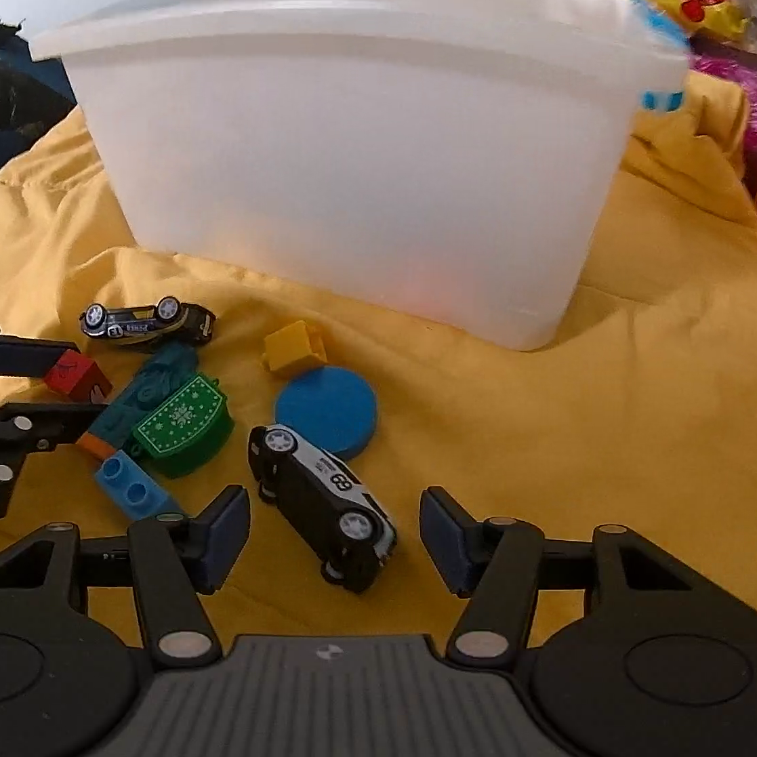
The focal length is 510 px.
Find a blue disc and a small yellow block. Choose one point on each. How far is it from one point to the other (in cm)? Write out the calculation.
Blue disc: at (329, 404), depth ≈ 19.2 cm
Small yellow block: at (292, 350), depth ≈ 19.8 cm
Gap across the image ≈ 2.6 cm
Depth gap = 19.8 − 19.2 = 0.6 cm
Total distance = √(gap across the image² + depth gap²) = √(2.6² + 0.6²) = 2.7 cm
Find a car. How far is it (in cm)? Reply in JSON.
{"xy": [171, 319], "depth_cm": 20.1}
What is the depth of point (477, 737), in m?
0.041
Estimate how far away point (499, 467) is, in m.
0.175
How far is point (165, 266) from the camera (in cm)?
25.3
